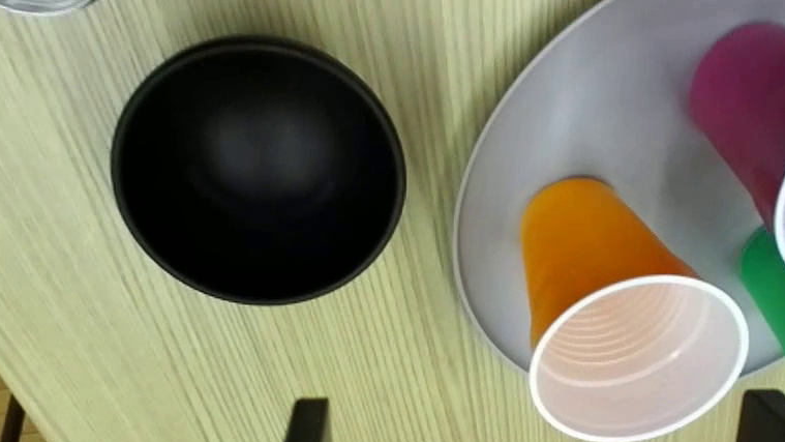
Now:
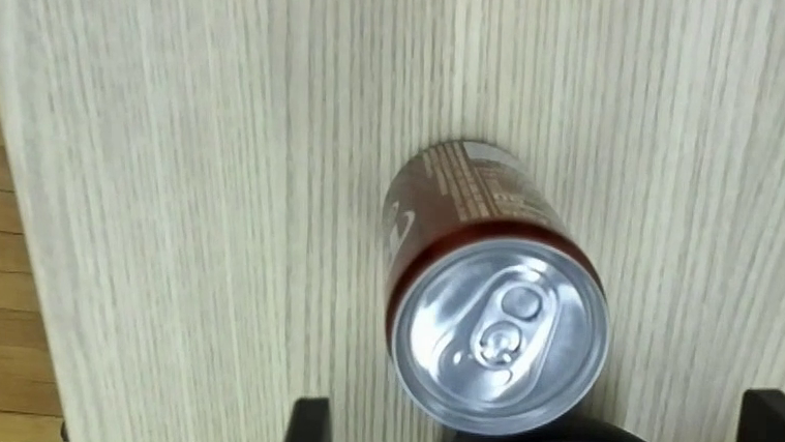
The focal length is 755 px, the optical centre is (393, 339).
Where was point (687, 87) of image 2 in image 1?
out of view
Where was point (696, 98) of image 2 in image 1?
out of view
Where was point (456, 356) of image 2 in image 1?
out of view
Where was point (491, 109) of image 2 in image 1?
out of view
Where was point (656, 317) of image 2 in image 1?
out of view
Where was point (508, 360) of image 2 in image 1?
out of view
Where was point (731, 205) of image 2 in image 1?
out of view
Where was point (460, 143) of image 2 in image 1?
out of view
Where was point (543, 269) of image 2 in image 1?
out of view
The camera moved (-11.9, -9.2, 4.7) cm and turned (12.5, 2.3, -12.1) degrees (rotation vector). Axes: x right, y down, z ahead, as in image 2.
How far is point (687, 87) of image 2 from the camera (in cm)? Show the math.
Same point in image 1: out of view, so can't triangulate
Depth ≈ 26.1 cm
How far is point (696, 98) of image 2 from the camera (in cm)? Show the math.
Same point in image 1: out of view, so can't triangulate
Depth ≈ 26.3 cm
